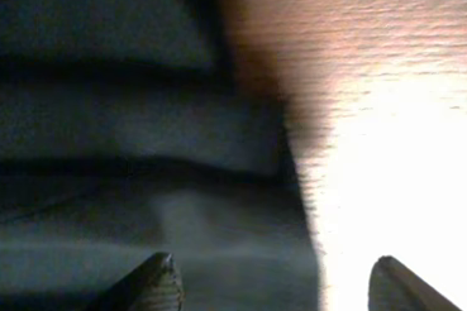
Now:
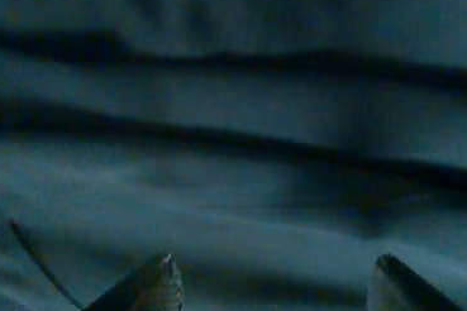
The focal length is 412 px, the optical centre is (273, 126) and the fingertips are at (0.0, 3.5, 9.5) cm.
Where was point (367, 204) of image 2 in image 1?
[64, 206]
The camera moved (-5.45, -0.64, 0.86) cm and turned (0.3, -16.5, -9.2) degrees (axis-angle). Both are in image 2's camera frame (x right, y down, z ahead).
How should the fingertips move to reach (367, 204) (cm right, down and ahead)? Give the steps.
In image 1: (64, 206)
Lens distortion: small
Without the rotation = (64, 206) rotated by (-0.3, 16.5, 9.2) degrees = (188, 178)
Parallax in x = 188 - 367 = -179 px
Pixels from centre = 188 - 273 = -85 px
Depth = (focal length * move right - pixels from centre * move ahead) / parallax = (412 * (-5.45) - (-85) * 0.86) / (-179) = (-2245.4 - (-73.1)) / (-179) = -2172.3 / (-179) = 12.1 cm
Right of the camera = (x - centre x) * depth / focal length = (367 - 273) * 12.1 / 412 = 2.8 cm
Down from the camera = (y - centre y) * depth / focal length = (204 - 126) * 12.1 / 412 = 2.3 cm
From the fingertips = (right, down, depth) - fingertips = (2.8, 2.3, 12.1) - (0.0, 3.5, 9.5) = (2.8, -1.2, 2.6) cm
Between the fingers? no
